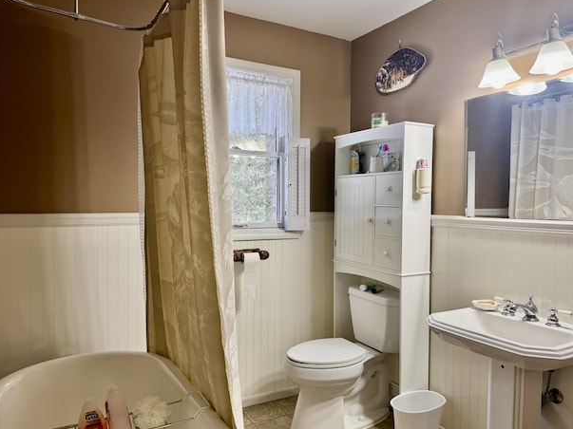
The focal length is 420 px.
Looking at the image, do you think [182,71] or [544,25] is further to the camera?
[544,25]

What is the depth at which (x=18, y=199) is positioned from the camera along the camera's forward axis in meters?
2.13

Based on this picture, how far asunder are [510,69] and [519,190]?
582mm

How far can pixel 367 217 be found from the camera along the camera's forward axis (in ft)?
8.85

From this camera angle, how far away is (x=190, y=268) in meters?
1.52

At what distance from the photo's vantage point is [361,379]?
2640 mm

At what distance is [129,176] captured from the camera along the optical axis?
7.89ft

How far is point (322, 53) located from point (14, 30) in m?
1.89

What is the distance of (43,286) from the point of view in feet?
7.19

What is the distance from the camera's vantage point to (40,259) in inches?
85.8

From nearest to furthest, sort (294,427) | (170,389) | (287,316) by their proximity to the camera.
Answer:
(170,389)
(294,427)
(287,316)

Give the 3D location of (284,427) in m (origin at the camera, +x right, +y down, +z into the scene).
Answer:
(-0.01, 1.28, 2.55)

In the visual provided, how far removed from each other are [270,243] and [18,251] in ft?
4.72

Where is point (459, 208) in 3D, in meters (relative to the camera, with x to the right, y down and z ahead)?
(0.96, -0.03, 2.36)

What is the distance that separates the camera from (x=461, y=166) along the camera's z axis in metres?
2.35

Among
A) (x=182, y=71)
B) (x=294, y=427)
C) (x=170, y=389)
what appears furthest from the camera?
(x=294, y=427)

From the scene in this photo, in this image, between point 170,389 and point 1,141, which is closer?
point 170,389

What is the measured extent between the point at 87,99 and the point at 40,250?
838 mm

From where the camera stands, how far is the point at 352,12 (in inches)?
107

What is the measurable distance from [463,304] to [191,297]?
5.06 feet

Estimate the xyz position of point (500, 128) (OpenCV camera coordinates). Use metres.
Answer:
(1.07, -0.43, 2.14)

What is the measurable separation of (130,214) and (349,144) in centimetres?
145
